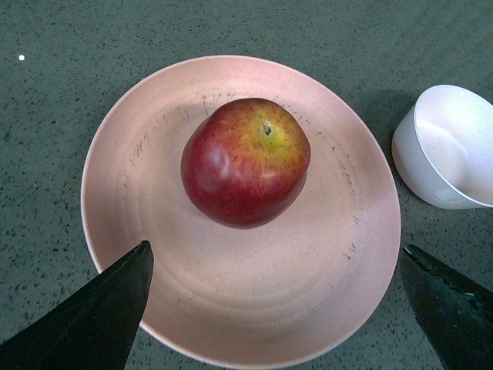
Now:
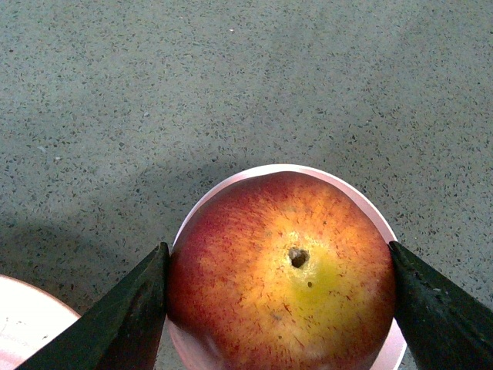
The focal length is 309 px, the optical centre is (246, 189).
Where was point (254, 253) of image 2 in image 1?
moved
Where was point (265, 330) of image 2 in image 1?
moved
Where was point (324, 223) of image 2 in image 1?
moved
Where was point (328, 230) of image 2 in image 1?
moved
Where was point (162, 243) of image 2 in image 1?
on the gripper
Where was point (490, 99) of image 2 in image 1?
out of view
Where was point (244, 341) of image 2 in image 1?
moved
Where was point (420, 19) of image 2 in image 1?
out of view
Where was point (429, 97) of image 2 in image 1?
out of view
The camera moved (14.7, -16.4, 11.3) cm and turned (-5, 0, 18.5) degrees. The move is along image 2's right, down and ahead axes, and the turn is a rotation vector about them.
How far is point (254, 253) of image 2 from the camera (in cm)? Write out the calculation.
Match in image 1: it moved, so can't triangulate
Depth by eye ≈ 8.2 cm
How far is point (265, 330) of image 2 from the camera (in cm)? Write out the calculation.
Match in image 1: it moved, so can't triangulate
Depth by eye ≈ 7.5 cm
